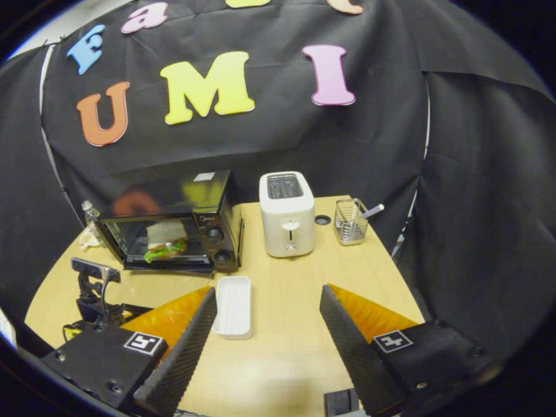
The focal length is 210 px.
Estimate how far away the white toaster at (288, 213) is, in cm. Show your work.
Actual size: about 11.7 cm
Edge pixels: (262, 217), (314, 210)
Size in the image = sqrt((314 - 262)^2 + (217 - 210)^2) = 52 px
Distance from the camera = focal length * actual size / size in the image = 210 * 11.7 / 52 = 47.2 cm
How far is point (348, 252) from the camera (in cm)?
51.3
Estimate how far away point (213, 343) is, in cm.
32.4
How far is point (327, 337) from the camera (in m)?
0.313
